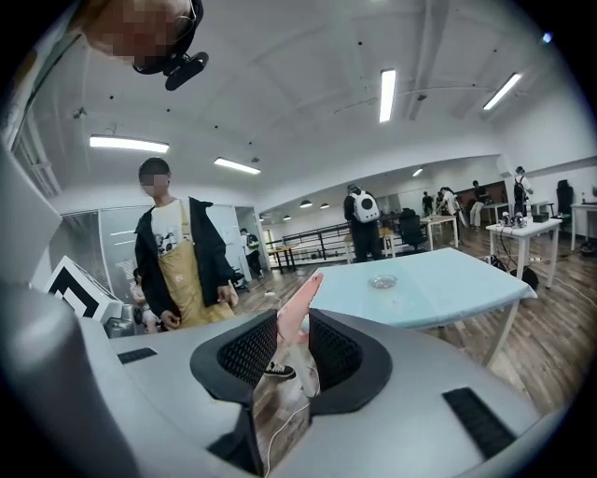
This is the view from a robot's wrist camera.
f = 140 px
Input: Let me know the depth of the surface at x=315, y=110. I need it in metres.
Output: about 2.38m
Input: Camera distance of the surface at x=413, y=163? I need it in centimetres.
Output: about 253cm
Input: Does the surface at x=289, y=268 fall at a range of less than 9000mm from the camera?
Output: yes
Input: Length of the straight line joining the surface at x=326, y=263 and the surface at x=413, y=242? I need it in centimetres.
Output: about 218cm
